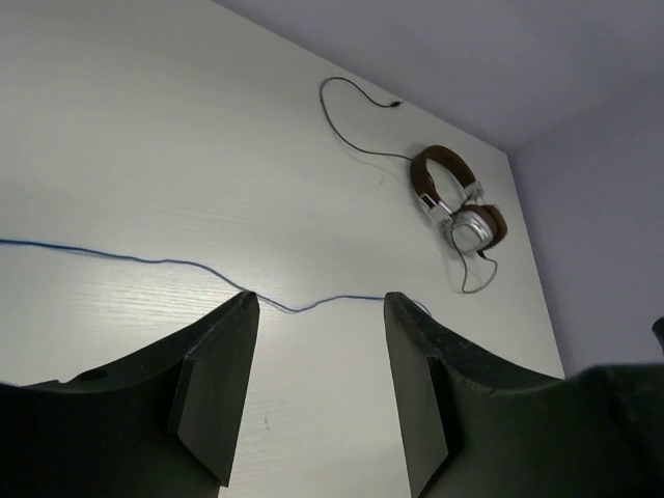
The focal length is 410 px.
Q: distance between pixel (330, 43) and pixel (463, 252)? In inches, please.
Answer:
15.8 inches.
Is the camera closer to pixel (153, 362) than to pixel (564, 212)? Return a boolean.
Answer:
True
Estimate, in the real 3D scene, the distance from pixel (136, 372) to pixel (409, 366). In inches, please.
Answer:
2.4 inches.
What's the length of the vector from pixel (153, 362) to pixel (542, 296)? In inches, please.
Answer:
35.5 inches.
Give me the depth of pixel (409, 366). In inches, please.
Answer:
4.0 inches.
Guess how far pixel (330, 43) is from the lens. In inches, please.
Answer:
24.0 inches.
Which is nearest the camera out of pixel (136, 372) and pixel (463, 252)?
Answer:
Pixel (136, 372).
